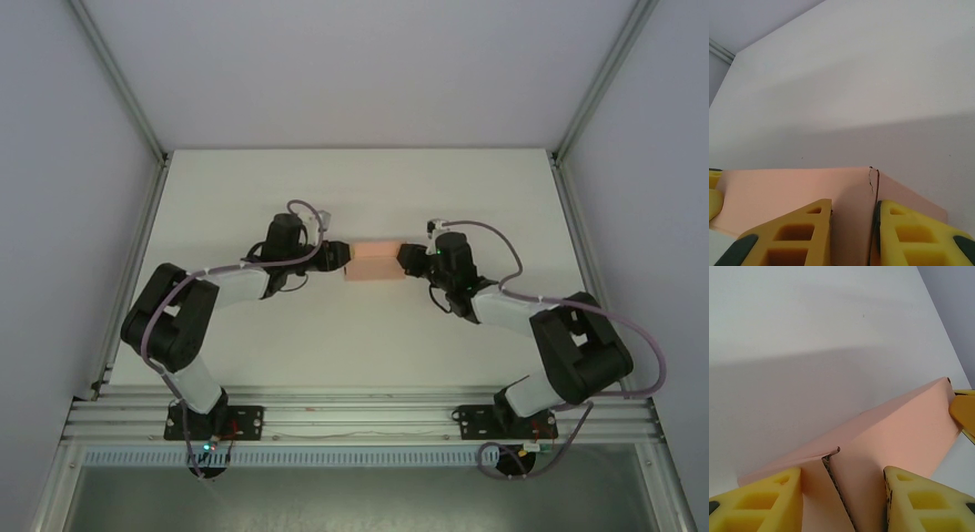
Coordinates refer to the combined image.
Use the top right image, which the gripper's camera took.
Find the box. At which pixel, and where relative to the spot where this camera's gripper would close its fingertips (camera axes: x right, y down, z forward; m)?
[784,187], offset (-0.038, -0.006, 0.025)

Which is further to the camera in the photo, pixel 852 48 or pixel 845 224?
pixel 852 48

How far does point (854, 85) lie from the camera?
0.286 metres

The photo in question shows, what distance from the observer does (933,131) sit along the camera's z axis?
19.0 centimetres

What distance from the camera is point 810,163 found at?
0.903 feet

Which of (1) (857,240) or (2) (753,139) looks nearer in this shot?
(1) (857,240)

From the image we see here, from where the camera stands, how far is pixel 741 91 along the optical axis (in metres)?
0.544

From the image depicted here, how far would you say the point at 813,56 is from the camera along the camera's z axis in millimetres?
392

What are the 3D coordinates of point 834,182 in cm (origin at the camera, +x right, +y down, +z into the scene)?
(-0.3, 2.2, 9.5)

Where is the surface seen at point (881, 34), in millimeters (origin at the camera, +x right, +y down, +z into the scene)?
(55, -137, 296)

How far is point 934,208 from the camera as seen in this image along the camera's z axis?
0.137 metres

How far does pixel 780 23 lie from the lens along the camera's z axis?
1.891 feet

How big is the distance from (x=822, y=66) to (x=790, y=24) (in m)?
0.253

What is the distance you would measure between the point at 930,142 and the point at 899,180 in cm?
4.4

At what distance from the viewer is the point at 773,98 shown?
0.416 meters

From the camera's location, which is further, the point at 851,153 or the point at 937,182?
the point at 851,153

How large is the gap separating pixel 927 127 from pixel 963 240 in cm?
14.9

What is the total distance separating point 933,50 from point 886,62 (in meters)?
0.059
